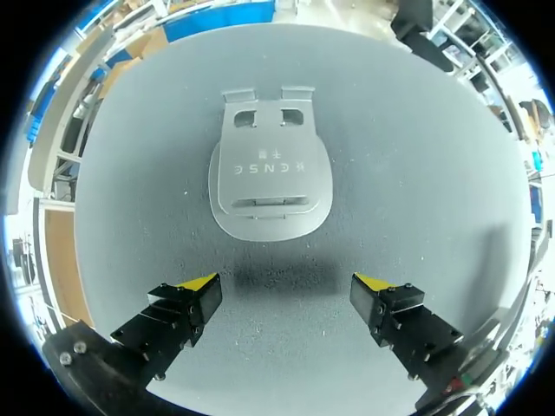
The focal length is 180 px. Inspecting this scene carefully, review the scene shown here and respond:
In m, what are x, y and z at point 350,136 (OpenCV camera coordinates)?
(0.051, -0.061, 0.127)

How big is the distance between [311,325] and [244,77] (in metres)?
0.213

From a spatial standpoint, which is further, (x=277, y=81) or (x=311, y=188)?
(x=277, y=81)

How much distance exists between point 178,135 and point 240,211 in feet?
0.302

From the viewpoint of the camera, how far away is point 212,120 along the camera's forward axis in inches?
4.84

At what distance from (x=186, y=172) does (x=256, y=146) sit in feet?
0.195

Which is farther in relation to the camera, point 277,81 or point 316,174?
point 277,81

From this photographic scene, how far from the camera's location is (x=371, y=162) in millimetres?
126

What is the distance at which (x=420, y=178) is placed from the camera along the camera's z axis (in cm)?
12.8

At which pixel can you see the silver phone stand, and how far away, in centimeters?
(270, 173), 10.2 centimeters

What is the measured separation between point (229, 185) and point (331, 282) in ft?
0.307

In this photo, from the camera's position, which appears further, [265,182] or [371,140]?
[371,140]

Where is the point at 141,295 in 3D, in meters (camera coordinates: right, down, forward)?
(-0.127, 0.072, 0.112)

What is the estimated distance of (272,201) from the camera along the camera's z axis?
10.4 cm

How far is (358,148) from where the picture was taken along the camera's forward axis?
127mm

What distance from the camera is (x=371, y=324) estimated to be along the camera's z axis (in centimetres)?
7.4

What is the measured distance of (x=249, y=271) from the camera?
11.8 centimetres

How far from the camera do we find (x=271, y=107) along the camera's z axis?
0.106 metres
